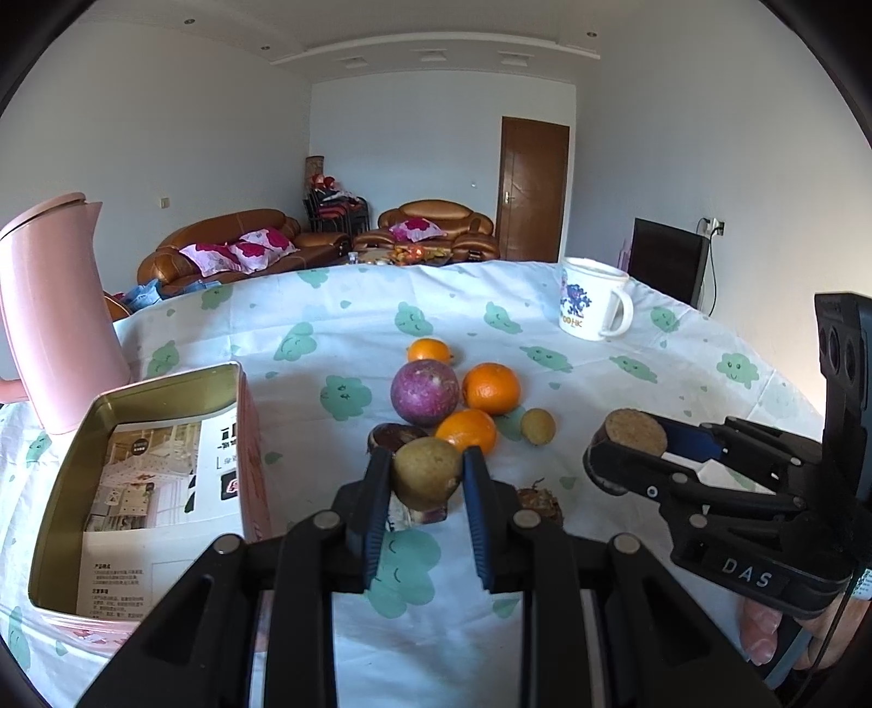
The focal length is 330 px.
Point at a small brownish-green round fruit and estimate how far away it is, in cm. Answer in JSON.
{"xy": [427, 472], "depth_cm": 10.5}
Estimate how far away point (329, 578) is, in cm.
6.4
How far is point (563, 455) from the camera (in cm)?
22.3
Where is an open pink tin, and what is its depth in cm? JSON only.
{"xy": [163, 384], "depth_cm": 20.8}
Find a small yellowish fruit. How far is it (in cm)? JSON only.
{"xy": [537, 427], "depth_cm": 22.7}
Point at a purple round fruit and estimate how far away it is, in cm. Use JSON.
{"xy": [424, 392], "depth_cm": 22.5}
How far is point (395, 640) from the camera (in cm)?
11.4
